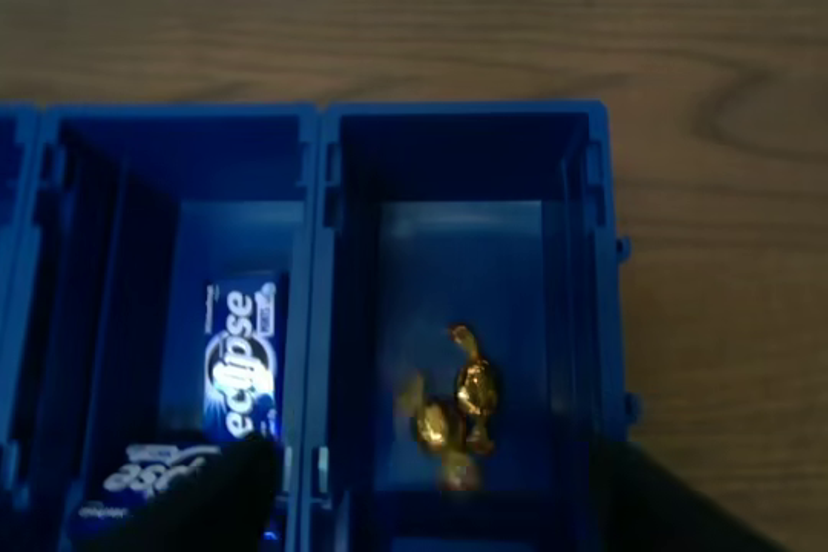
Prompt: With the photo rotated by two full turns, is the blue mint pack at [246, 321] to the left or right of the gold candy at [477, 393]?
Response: left

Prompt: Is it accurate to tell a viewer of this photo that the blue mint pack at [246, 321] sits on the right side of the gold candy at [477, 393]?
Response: no

